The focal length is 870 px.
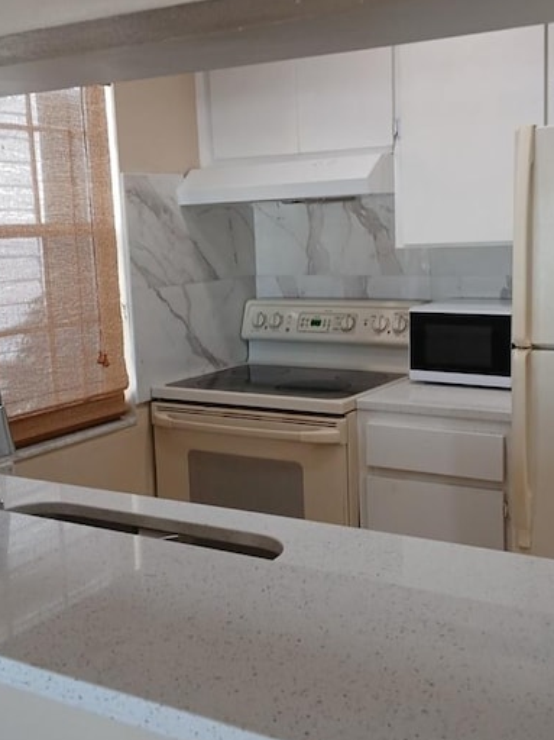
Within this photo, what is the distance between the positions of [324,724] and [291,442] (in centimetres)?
206

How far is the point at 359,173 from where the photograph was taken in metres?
2.85

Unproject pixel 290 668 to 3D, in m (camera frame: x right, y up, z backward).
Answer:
(0.01, -0.30, -0.87)

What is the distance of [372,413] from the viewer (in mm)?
2755

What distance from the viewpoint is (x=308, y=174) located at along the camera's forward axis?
2.95 metres

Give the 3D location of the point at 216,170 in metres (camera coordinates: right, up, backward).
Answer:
(-0.22, 0.73, -3.16)

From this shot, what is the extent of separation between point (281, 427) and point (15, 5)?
6.81 ft

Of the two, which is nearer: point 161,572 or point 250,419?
point 161,572

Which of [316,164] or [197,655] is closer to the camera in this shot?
[197,655]

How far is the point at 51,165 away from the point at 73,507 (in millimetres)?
1431

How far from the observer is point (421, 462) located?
105 inches

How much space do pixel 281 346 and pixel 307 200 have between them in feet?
1.96

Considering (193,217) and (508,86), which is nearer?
(508,86)

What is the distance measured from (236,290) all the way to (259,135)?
683 mm

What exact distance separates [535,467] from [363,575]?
3.97ft

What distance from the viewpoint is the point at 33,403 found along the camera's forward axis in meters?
2.64

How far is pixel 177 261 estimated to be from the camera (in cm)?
320

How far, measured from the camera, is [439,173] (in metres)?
2.74

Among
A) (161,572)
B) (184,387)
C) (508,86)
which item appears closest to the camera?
(161,572)

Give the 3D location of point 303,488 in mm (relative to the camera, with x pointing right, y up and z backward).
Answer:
(87, -390, -2867)

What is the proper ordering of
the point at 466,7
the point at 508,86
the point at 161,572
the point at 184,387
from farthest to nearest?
1. the point at 184,387
2. the point at 508,86
3. the point at 161,572
4. the point at 466,7

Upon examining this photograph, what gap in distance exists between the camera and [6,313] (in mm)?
2538

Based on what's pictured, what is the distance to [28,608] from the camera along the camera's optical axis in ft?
3.42
